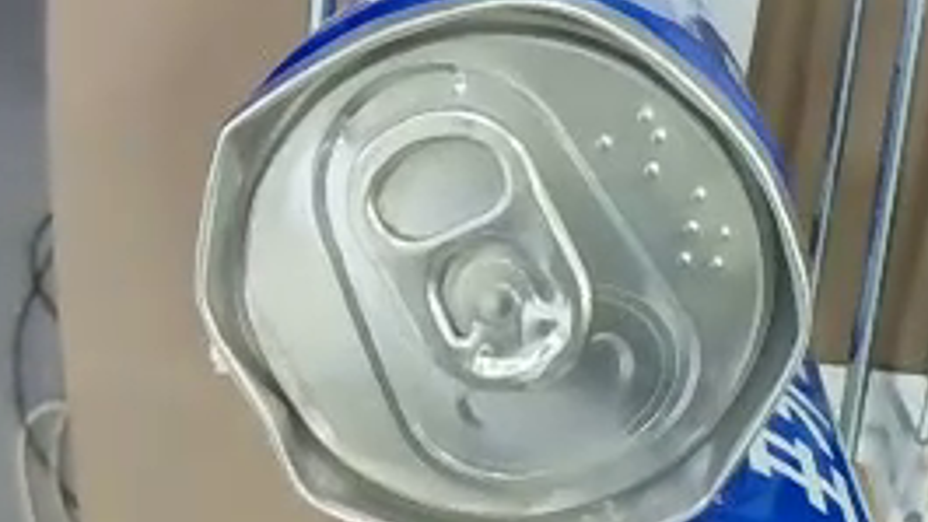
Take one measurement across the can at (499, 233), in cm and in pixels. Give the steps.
Physical size ≈ 5.1 cm
Opposite edges: (351, 11), (687, 515)
Apparent size = sqrt((687 - 351)^2 + (515 - 11)^2) = 606 px
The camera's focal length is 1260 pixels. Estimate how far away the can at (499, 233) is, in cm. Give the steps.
Depth = focal length * physical size / apparent size = 1260 * 5.1 / 606 = 10.6 cm
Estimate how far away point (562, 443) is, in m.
0.109
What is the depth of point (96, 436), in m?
0.269
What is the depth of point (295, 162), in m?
0.098
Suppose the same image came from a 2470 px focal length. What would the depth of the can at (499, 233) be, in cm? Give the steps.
Depth = focal length * physical size / apparent size = 2470 * 5.1 / 606 = 20.8 cm
